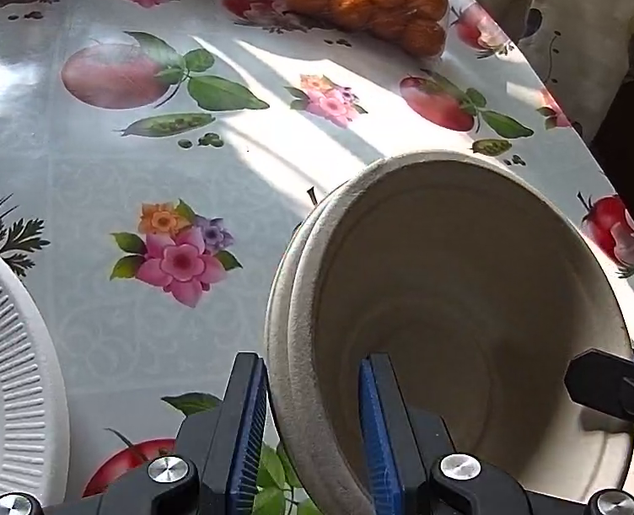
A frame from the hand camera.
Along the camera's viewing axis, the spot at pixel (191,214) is 24.8 centimetres out.
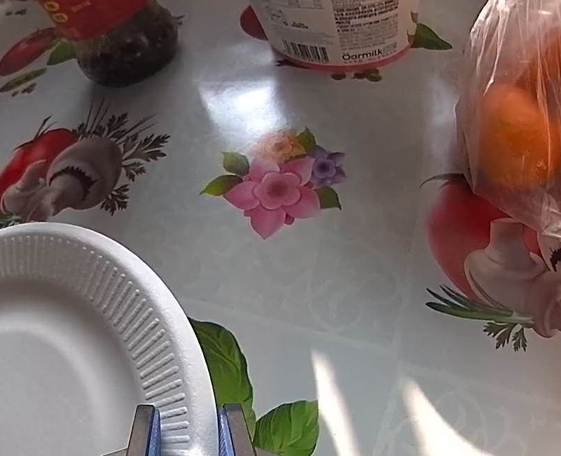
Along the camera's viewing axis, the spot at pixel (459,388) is 12.9 centimetres out.
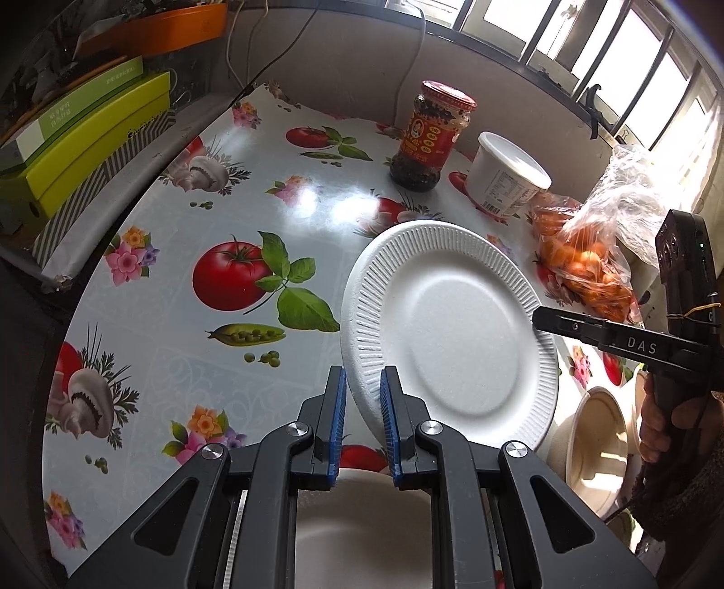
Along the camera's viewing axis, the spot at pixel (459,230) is 18.4 centimetres out.
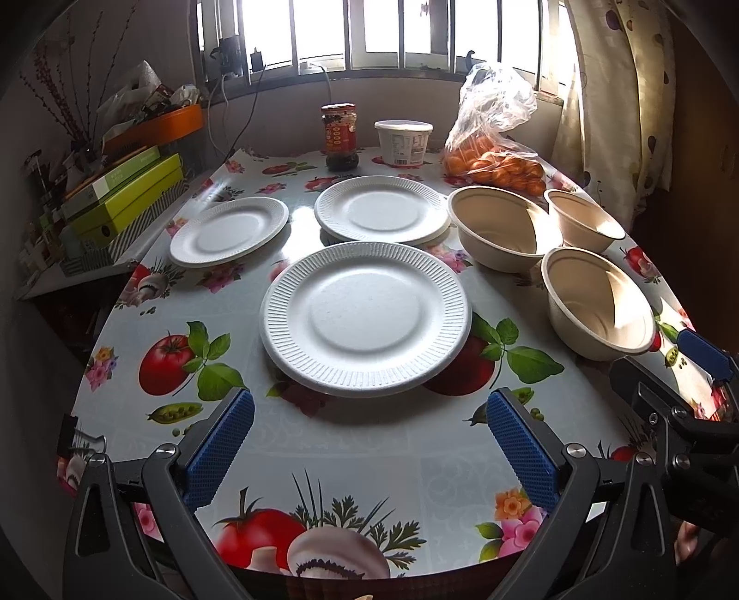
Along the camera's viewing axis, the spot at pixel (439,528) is 12.2 centimetres out.
